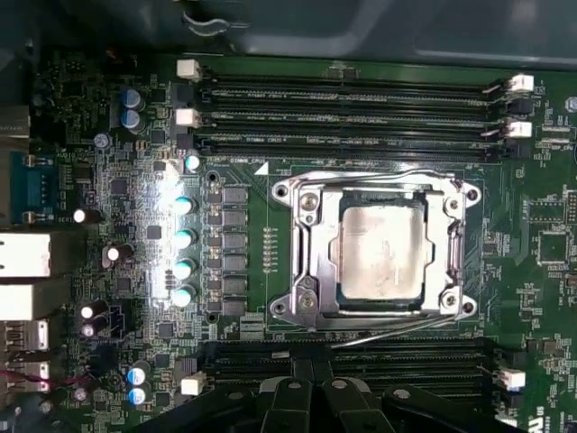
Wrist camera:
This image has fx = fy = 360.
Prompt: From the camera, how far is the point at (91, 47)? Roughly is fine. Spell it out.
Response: one hundred sixty-one millimetres

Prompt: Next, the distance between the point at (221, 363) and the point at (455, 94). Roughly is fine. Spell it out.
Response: one hundred seventy-one millimetres

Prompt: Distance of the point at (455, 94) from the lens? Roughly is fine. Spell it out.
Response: one hundred seventy-two millimetres

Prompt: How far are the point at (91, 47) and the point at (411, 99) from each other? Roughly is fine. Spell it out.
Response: one hundred fifty-one millimetres

